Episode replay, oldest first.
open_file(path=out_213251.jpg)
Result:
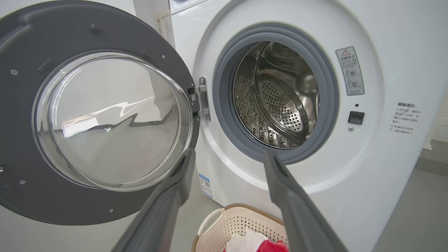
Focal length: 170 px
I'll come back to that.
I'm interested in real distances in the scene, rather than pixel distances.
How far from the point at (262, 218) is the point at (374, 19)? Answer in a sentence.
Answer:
From the point at (374, 19) to the point at (262, 218) it is 52.1 cm.
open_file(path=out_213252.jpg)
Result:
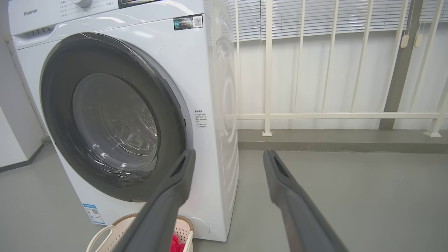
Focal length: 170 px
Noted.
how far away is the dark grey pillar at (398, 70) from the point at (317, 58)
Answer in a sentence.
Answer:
In the real scene, the point at (317, 58) and the dark grey pillar at (398, 70) are separated by 47.9 cm, point to point.
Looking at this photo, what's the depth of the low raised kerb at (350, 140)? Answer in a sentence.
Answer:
Along the camera's viewing axis, the low raised kerb at (350, 140) is 119.2 cm out.
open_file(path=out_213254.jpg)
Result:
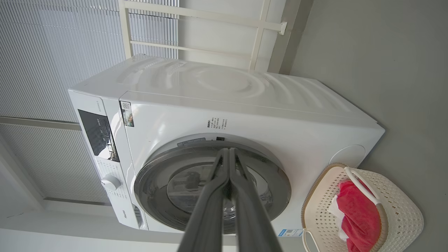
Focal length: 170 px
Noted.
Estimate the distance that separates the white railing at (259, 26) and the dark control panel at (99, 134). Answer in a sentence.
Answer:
The 3D distance between the white railing at (259, 26) and the dark control panel at (99, 134) comes to 104.2 cm.
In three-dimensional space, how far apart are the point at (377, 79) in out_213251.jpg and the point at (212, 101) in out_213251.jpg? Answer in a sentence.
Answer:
The point at (212, 101) in out_213251.jpg lies at a distance from the point at (377, 79) in out_213251.jpg of about 39.6 cm.
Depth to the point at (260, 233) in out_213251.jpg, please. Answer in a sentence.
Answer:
The camera's distance to the point at (260, 233) in out_213251.jpg comes out to 51.6 cm.
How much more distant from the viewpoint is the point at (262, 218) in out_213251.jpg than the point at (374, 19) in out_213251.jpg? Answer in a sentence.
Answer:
Taking the point at (374, 19) in out_213251.jpg as the reference, the point at (262, 218) in out_213251.jpg is farther away by 27.7 cm.
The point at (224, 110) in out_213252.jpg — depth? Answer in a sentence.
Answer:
The camera is separated from the point at (224, 110) in out_213252.jpg by 54.7 cm.
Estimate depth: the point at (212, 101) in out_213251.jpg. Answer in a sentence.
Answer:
The photo places the point at (212, 101) in out_213251.jpg at a depth of 54.4 cm.
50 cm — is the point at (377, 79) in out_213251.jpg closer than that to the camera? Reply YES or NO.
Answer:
YES
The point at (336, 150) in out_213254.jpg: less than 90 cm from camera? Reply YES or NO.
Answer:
YES
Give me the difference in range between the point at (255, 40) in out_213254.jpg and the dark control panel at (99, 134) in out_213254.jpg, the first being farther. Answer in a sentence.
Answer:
Along the optical axis, the point at (255, 40) in out_213254.jpg is offset behind the dark control panel at (99, 134) in out_213254.jpg by 64.7 cm.
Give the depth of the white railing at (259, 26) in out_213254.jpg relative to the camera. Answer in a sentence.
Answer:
The distance between the lens and the white railing at (259, 26) in out_213254.jpg is 105.4 cm.
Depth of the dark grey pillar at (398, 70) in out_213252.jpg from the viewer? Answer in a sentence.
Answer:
The photo places the dark grey pillar at (398, 70) in out_213252.jpg at a depth of 98.0 cm.
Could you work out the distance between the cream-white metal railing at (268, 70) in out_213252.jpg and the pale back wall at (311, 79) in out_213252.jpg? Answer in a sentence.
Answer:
The Euclidean distance from the cream-white metal railing at (268, 70) in out_213252.jpg to the pale back wall at (311, 79) in out_213252.jpg measures 32.9 cm.
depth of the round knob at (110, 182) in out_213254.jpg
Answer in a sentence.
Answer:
The camera is separated from the round knob at (110, 182) in out_213254.jpg by 54.7 cm.
